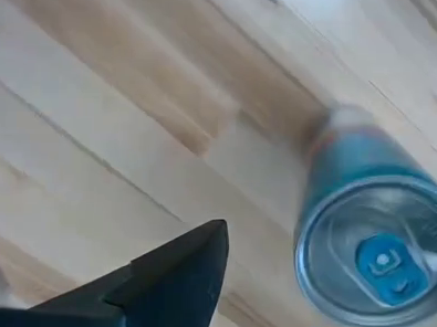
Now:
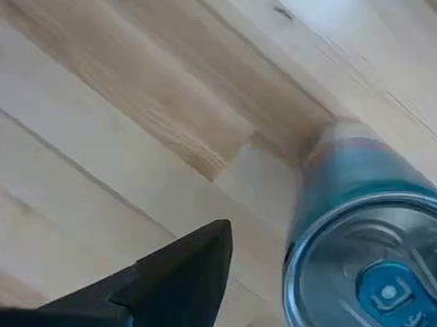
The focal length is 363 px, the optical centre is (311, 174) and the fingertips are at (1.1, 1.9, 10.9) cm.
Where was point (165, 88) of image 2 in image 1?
[156, 66]
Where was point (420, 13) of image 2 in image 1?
[401, 7]
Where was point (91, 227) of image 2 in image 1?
[83, 196]
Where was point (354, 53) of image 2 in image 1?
[337, 41]
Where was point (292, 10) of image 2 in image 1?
out of view
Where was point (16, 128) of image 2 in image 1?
[12, 99]
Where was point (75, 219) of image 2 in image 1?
[68, 188]
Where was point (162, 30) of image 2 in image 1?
[152, 8]
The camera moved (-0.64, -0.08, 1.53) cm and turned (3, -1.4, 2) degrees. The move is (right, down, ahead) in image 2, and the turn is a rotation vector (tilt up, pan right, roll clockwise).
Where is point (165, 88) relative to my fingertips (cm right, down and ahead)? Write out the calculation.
Match in image 1: (156, 66)
Lens distortion: small
Corrected for the turn = (156, 66) rotated by (-3, 1.4, -2) degrees = (165, 93)
Disparity in y = 93 - 88 = 5 px, too small to triangulate
Depth by eye: about 20.2 cm
Right of the camera = (x - centre x) * depth / focal length = (165 - 311) * 20.2 / 363 = -8.1 cm
Down from the camera = (y - centre y) * depth / focal length = (88 - 174) * 20.2 / 363 = -4.8 cm
Offset = (right, down, depth) - fingertips = (-8.1, -4.8, 20.2) - (1.1, 1.9, 10.9) = (-9.2, -6.7, 9.3) cm
Would closing now pinch that exact spot? no
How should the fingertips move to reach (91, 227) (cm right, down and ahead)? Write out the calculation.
Match in image 1: (83, 196)
Lens distortion: small
Corrected for the turn = (83, 196) rotated by (-3, 1.4, -2) degrees = (95, 222)
Disparity in y = 222 - 227 = -5 px, too small to triangulate
Depth by eye: about 22.5 cm
Right of the camera: about -13.8 cm
Down from the camera: about 3.3 cm
Offset = (right, down, depth) - fingertips = (-13.8, 3.3, 22.5) - (1.1, 1.9, 10.9) = (-14.9, 1.4, 11.6) cm
Would closing now pinch that exact spot? no
